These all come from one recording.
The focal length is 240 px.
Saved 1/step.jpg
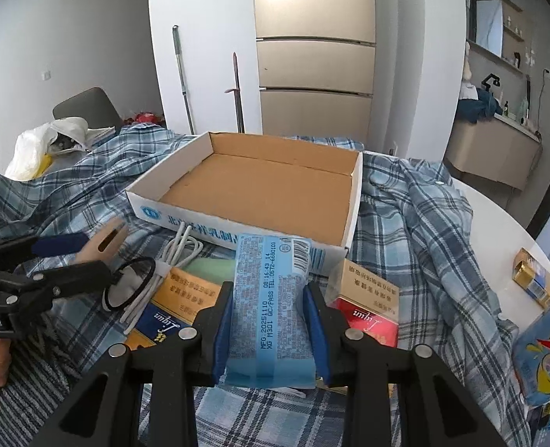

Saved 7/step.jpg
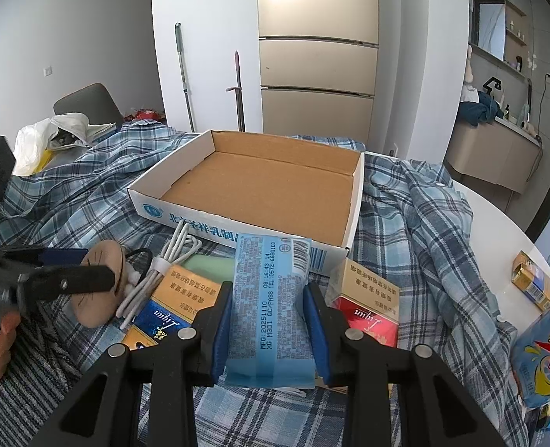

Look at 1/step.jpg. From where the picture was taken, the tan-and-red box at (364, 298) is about 146mm away.
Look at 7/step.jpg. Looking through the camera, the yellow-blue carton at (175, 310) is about 145mm away.
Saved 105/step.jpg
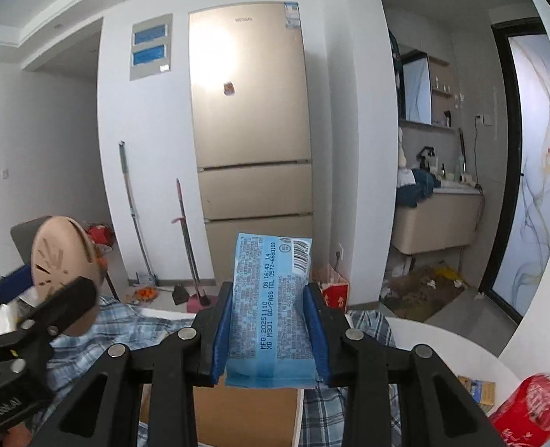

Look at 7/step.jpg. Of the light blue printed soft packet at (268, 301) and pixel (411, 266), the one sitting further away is pixel (411, 266).
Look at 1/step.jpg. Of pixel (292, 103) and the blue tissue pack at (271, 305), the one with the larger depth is pixel (292, 103).
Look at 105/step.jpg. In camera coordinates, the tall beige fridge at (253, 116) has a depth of 956mm.
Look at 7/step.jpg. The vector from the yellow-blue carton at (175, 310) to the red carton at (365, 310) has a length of 127mm.
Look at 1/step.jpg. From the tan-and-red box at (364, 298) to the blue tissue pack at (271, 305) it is 78mm.
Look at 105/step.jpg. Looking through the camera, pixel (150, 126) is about 1379mm away.
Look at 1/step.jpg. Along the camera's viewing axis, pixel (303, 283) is 111mm out.
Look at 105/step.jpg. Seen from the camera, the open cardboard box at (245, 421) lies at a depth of 241mm.
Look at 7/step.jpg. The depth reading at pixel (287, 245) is 122mm.
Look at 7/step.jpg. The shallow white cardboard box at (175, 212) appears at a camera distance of 210mm.
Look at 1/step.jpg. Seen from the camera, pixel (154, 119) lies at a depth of 2544mm.
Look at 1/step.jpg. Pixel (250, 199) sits 282mm from the camera.
